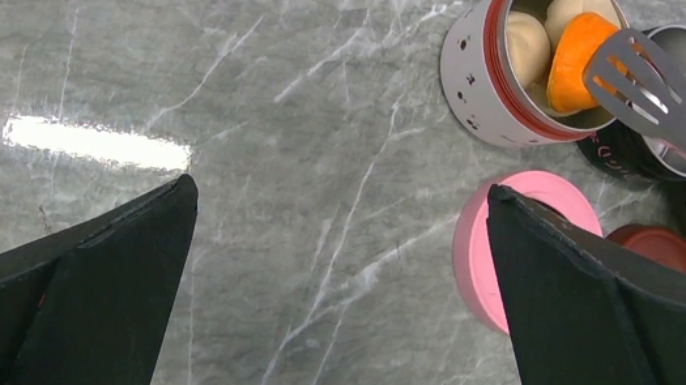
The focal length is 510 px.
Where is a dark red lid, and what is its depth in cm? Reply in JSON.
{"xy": [659, 246], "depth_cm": 41.5}
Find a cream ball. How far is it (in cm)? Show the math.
Location: (575, 1)
Edges: (545, 24), (610, 1)
Apparent size = √((610 − 545)² + (24 − 1)²) = 69 px
Real size ≈ 4.4 cm
Distance = focal length × real size ÷ apparent size = 510 × 4.4 ÷ 69 = 32.5 cm
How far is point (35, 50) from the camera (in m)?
0.288
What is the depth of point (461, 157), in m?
0.378
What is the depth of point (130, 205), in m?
0.120
